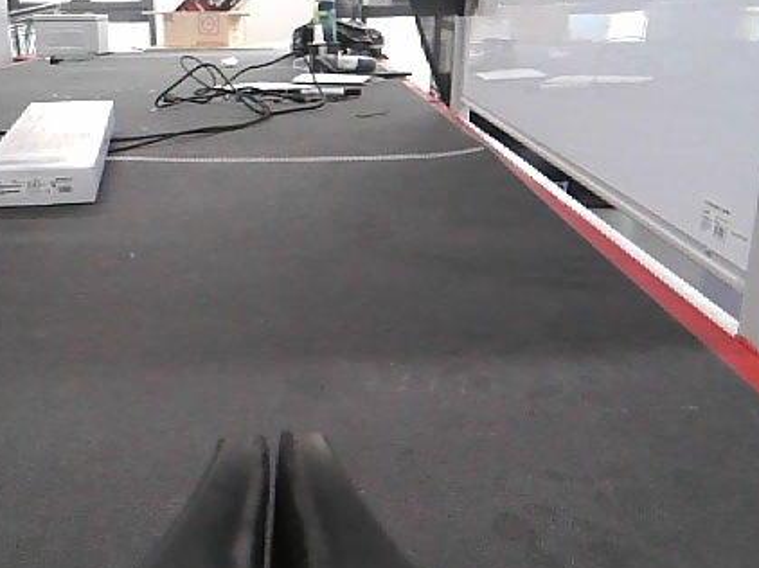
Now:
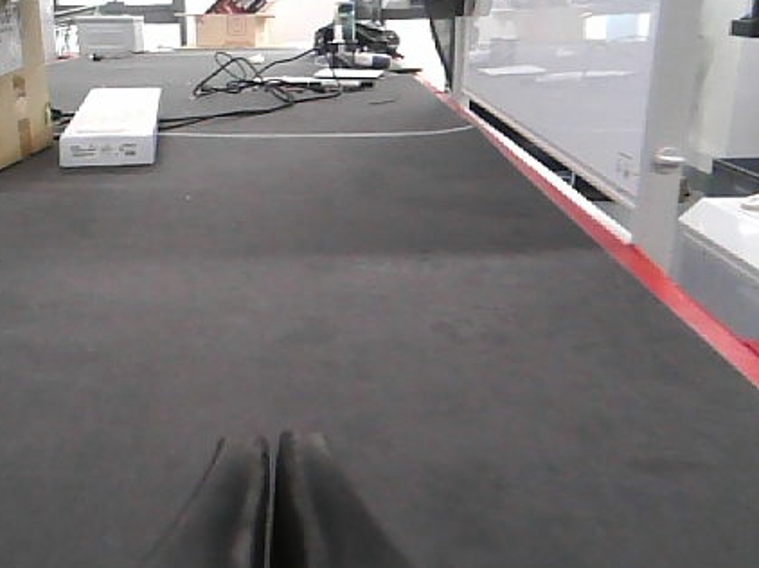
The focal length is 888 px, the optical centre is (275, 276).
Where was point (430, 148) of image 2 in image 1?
[437, 178]
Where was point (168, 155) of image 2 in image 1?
[115, 189]
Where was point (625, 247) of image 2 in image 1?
[734, 343]
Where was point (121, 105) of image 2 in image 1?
[59, 125]
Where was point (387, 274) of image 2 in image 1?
[407, 396]
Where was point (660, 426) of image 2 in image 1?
out of view
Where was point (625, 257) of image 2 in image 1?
[742, 363]
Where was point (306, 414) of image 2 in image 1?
out of view
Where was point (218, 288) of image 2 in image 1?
[158, 429]
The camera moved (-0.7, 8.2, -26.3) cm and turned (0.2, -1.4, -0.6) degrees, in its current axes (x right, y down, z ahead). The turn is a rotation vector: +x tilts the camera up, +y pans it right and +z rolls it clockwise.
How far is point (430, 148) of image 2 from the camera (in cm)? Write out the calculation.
Match in image 1: (437, 178)
Lens distortion: small
Without the rotation = (437, 178) rotated by (-0.2, 1.4, 0.6) degrees = (460, 182)
Disparity in y = 182 - 148 = 34 px
Pixels from centre = 182 - 276 = -94 px
Depth = (focal length × move down - pixels from centre × move ahead) / disparity = (888 × 8.2 - (-94) × (-26.3)) / 34 = (7281.6 - 2472.2) / 34 = 4809.4 / 34 = 141.5 cm
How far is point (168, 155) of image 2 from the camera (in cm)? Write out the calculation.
Match in image 1: (115, 189)
Lens distortion: small
Without the rotation = (115, 189) rotated by (-0.2, 1.4, 0.6) degrees = (138, 191)
Disparity in y = 191 - 155 = 36 px
Pixels from centre = 191 - 276 = -85 px
Depth = (focal length × move down - pixels from centre × move ahead) / disparity = (888 × 8.2 - (-85) × (-26.3)) / 36 = (7281.6 - 2235.5) / 36 = 5046.1 / 36 = 140.2 cm
